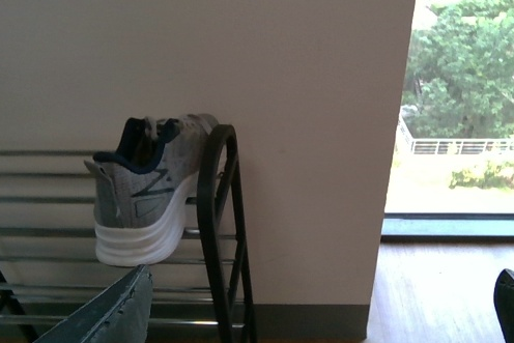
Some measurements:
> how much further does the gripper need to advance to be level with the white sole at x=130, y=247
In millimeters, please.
249 millimeters.
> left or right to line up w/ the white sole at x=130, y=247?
Left.
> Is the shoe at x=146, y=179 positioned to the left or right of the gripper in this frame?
Left.
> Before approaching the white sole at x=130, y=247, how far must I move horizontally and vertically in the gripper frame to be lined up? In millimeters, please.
169 millimeters left / 188 millimeters down.
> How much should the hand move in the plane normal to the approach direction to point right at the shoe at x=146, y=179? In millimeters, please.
148 millimeters left / 124 millimeters down.
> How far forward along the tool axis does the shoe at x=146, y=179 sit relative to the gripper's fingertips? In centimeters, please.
27.3 centimeters.
